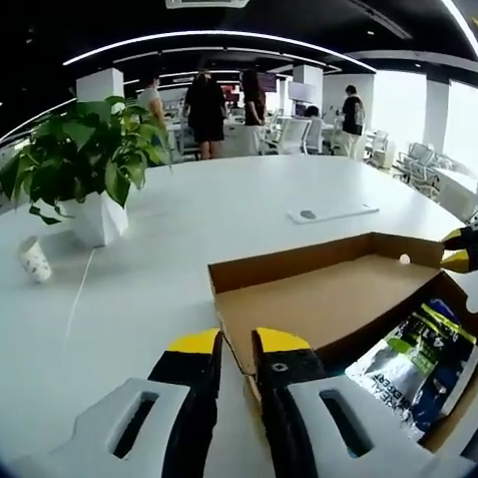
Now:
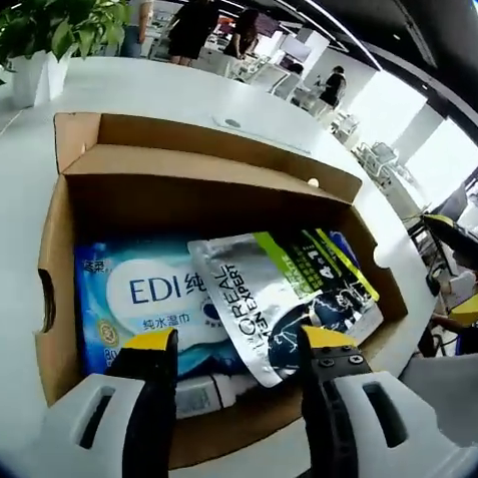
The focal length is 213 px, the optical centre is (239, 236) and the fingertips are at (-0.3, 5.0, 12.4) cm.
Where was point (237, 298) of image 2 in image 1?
[388, 394]
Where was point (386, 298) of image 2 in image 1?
out of view
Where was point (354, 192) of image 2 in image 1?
[439, 258]
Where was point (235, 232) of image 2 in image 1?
[371, 344]
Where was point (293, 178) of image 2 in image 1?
[387, 263]
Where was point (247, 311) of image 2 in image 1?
[396, 400]
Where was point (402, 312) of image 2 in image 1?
out of view
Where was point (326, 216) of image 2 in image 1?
[426, 293]
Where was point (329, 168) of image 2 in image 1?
[412, 240]
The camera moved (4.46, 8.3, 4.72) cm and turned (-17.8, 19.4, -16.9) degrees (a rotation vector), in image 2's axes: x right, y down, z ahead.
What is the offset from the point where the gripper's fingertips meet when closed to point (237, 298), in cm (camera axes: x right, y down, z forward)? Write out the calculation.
Match in image 1: (388, 394)
Lens distortion: too large to triangulate
Estimated depth ≈ 14.3 cm
Right of the camera = (x - centre x) · depth / focal length = (237 - 239) · 14.3 / 213 = -0.1 cm
Down from the camera = (y - centre y) · depth / focal length = (298 - 236) · 14.3 / 213 = 4.2 cm
Offset = (right, down, depth) - fingertips = (-0.1, 4.2, 14.3) - (-0.3, 5.0, 12.4) = (0.2, -0.8, 1.9) cm
Between the fingers? no
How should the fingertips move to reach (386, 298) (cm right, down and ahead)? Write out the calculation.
Match in image 1: out of view, so can't triangulate
Estimated depth ≈ 19.2 cm
Right of the camera ≈ 16.8 cm
Down from the camera ≈ 7.0 cm
Offset = (right, down, depth) - fingertips = (16.8, 7.0, 19.2) - (-0.3, 5.0, 12.4) = (17.1, 2.0, 6.8) cm
Between the fingers? no
